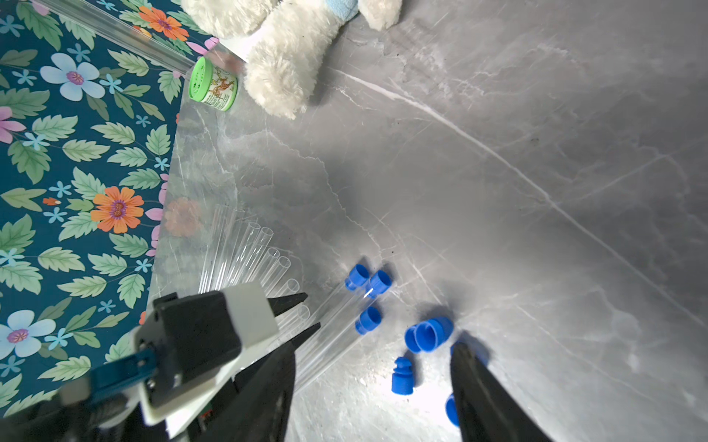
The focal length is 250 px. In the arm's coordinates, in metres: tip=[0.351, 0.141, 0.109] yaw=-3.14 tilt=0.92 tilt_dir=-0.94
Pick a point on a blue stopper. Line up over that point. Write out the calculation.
Blue stopper: pixel (402, 384)
Going straight down, the gripper lands at: (439, 328)
Error right in the image ≈ -0.035 m
Error up in the image ≈ -0.040 m
Image right, in the arm's axes = (cos(yaw), sin(yaw)) = (cos(-3.14), sin(-3.14)) = (-1.000, -0.002)
Image up, in the arm's axes = (-sin(yaw), cos(yaw)) = (0.002, -1.000)
Move = error right * image right + error up * image up = -0.035 * (-1.000, -0.002) + (-0.040) * (0.002, -1.000) = (0.035, 0.040) m
New position = tip + move = (0.351, 0.141) + (0.035, 0.040) = (0.386, 0.181) m
Length of the move = sqrt(0.035^2 + 0.040^2) = 0.053 m
Lined up before the move (within 0.02 m)? 0.053 >= 0.02, so no
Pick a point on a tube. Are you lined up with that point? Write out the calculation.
Tube: pixel (278, 267)
Going straight down, the gripper lands at: (439, 328)
Error right in the image ≈ -0.204 m
Error up in the image ≈ 0.037 m
Image right, in the arm's axes = (cos(yaw), sin(yaw)) = (cos(-3.14), sin(-3.14)) = (-1.000, -0.002)
Image up, in the arm's axes = (-sin(yaw), cos(yaw)) = (0.002, -1.000)
Move = error right * image right + error up * image up = -0.204 * (-1.000, -0.002) + 0.037 * (0.002, -1.000) = (0.204, -0.037) m
New position = tip + move = (0.351, 0.141) + (0.204, -0.037) = (0.555, 0.104) m
Length of the move = sqrt(0.204^2 + (-0.037)^2) = 0.207 m
Lined up (within 0.02 m)? 0.207 >= 0.02, so no
